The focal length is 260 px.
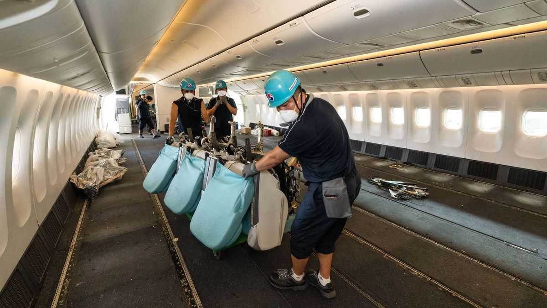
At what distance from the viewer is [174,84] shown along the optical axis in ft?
47.1

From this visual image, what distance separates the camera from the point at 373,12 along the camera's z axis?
272cm

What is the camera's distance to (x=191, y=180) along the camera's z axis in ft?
11.8

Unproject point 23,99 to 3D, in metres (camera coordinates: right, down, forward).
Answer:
(-2.95, -0.64, 3.06)

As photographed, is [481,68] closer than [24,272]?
No

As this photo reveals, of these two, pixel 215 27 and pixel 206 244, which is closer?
pixel 206 244

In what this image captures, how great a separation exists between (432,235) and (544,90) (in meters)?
4.68

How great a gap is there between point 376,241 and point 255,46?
12.7 feet

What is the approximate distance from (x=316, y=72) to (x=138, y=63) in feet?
16.6

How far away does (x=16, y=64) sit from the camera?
214 centimetres

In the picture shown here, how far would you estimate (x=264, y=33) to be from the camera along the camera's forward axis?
412cm

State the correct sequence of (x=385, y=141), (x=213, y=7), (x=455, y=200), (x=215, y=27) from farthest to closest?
(x=385, y=141), (x=455, y=200), (x=215, y=27), (x=213, y=7)

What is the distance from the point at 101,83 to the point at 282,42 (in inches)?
208

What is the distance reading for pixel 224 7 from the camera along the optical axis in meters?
3.88

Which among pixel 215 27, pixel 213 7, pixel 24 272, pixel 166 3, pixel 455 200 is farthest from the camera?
pixel 455 200

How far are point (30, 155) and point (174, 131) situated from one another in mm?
2430

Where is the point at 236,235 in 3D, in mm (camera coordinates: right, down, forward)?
(-411, 902, 2867)

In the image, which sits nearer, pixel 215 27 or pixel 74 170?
pixel 215 27

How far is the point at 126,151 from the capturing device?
1065 cm

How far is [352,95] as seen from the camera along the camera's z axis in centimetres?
1070

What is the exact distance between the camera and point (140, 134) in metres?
14.2

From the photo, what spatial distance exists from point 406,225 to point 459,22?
319 centimetres

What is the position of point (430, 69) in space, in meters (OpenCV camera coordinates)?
(3.51, -1.89, 5.80)
